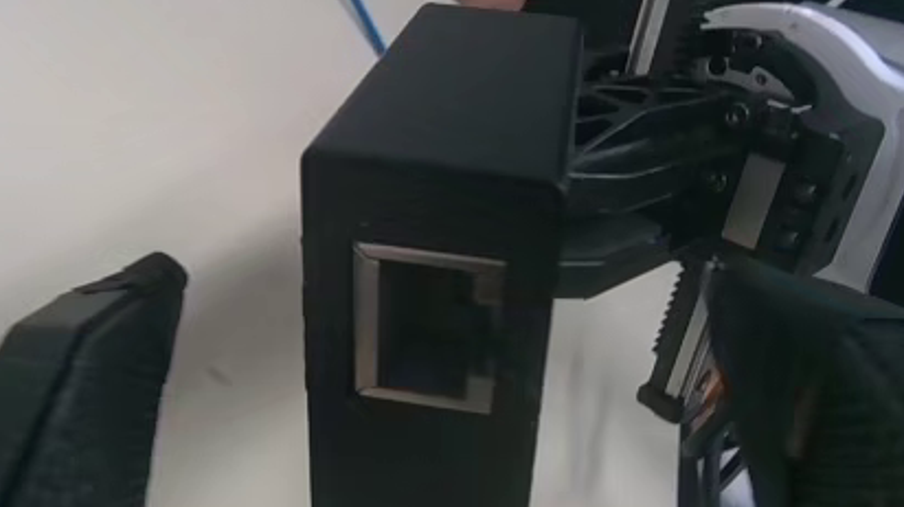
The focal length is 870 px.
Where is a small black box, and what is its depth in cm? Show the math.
Position in the image: (433, 178)
Edge pixels: (306, 333), (544, 359)
Size in the image = √((544 − 306)² + (359 − 333)²) = 239 px
Real size ≈ 2.4 cm
Distance from the camera = focal length × real size ÷ size in the image = 870 × 2.4 ÷ 239 = 8.7 cm
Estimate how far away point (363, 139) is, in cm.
8.5
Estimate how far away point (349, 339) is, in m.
0.089
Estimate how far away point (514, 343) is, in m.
0.085
